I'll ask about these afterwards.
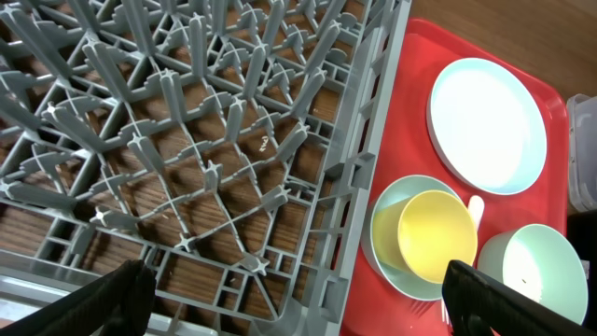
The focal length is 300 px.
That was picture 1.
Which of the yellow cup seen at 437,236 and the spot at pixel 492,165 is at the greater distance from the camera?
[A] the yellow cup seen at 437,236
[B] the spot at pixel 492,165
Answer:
[B] the spot at pixel 492,165
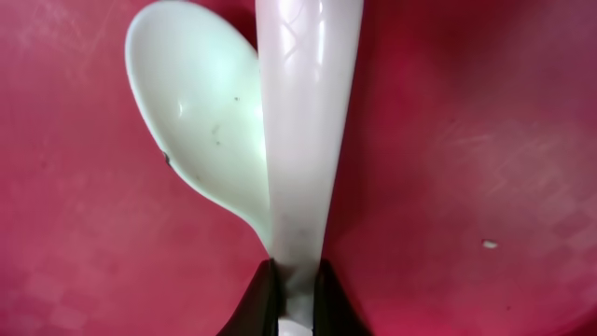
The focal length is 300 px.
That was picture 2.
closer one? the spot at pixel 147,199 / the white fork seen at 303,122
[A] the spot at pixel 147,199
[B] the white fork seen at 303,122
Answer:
[B] the white fork seen at 303,122
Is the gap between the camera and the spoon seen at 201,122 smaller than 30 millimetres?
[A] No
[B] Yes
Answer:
[A] No
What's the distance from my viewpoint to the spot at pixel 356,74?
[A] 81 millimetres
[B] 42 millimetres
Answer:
[A] 81 millimetres
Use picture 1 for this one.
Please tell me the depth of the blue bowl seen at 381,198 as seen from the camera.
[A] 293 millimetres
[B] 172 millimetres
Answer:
[A] 293 millimetres
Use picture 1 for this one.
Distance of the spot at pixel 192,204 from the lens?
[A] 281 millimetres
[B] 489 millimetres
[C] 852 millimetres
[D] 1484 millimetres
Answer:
[A] 281 millimetres
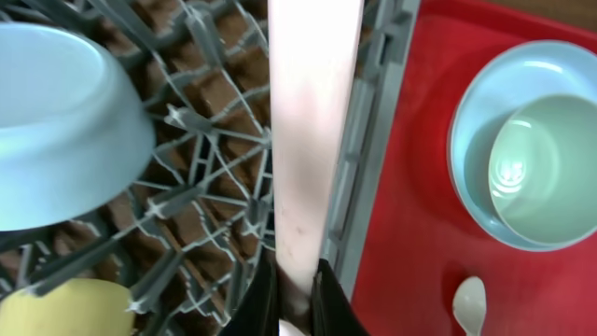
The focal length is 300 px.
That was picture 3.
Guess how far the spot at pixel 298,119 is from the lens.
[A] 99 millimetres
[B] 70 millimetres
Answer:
[B] 70 millimetres
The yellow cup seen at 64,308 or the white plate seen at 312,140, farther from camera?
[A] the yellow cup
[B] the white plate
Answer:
[A] the yellow cup
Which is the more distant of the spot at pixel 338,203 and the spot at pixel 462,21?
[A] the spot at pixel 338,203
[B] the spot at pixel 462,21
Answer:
[B] the spot at pixel 462,21
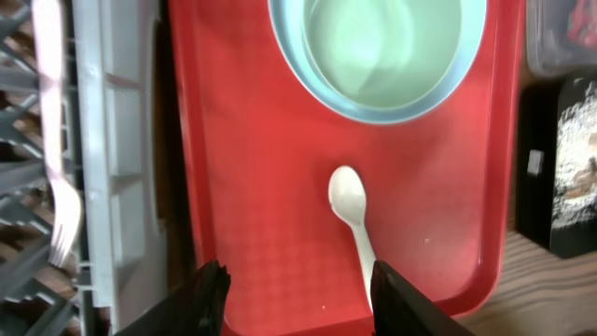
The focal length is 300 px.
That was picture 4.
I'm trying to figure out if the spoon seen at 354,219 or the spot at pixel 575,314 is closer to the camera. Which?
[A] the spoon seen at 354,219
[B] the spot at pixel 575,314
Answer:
[A] the spoon seen at 354,219
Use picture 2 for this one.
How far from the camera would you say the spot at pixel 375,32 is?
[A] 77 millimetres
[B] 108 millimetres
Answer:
[A] 77 millimetres
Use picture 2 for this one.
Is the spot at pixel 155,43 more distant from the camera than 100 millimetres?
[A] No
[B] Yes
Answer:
[A] No
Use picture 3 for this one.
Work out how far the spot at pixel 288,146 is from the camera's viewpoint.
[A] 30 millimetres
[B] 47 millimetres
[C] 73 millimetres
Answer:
[C] 73 millimetres
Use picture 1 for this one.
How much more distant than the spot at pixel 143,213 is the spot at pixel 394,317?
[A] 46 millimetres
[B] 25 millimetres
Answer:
[A] 46 millimetres
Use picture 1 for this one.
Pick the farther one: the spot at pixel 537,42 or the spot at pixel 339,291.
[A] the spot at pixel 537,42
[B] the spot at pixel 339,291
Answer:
[A] the spot at pixel 537,42
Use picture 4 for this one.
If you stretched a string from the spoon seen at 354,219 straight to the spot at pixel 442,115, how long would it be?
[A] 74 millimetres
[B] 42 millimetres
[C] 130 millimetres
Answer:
[C] 130 millimetres
